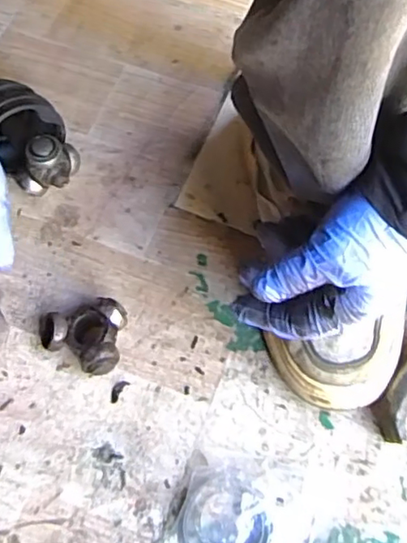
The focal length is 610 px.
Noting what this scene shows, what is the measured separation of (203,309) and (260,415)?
98 millimetres

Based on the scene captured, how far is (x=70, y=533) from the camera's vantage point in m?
0.44

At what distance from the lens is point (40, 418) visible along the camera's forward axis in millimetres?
475

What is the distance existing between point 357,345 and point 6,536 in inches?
11.35

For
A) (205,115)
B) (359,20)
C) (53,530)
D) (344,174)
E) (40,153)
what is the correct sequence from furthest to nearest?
(205,115)
(40,153)
(53,530)
(344,174)
(359,20)

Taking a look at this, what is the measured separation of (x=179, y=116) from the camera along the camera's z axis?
0.60 metres

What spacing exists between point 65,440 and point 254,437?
0.476 ft

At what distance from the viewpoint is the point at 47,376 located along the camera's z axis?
487mm

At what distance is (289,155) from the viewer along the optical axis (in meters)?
0.37

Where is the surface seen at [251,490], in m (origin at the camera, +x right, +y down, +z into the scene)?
(0.034, 0.158, 0.448)

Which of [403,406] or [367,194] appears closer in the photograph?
[367,194]

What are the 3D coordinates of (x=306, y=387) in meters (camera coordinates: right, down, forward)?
(0.077, 0.087, 0.465)

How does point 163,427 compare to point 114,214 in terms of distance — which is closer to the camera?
point 163,427

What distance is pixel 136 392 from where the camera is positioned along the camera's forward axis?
1.591 feet

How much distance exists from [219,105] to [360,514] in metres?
0.39

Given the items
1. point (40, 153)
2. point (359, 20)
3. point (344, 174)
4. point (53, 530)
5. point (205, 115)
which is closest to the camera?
point (359, 20)

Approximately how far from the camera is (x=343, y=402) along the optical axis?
1.515ft

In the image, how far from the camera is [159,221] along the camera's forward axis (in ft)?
1.80

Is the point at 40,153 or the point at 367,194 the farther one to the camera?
the point at 40,153

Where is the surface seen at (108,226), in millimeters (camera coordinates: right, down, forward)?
(-86, -41, 541)

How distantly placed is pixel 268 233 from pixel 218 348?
122mm

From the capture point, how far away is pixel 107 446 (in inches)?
18.43

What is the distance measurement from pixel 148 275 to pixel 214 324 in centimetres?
7.1
